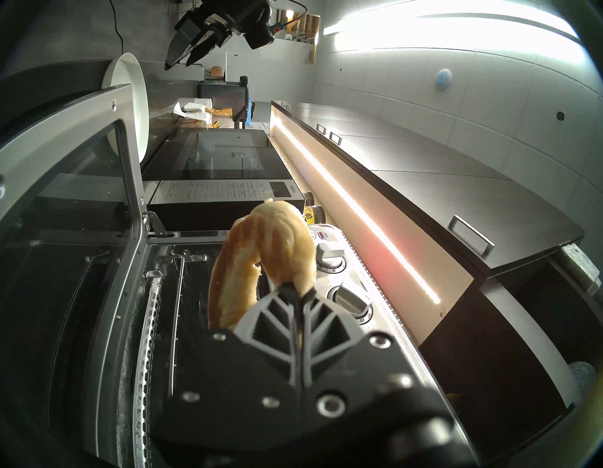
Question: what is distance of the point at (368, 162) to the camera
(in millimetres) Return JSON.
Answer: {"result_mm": 805}

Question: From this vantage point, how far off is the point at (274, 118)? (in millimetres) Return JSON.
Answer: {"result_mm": 2105}

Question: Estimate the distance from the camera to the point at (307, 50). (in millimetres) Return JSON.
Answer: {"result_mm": 4539}

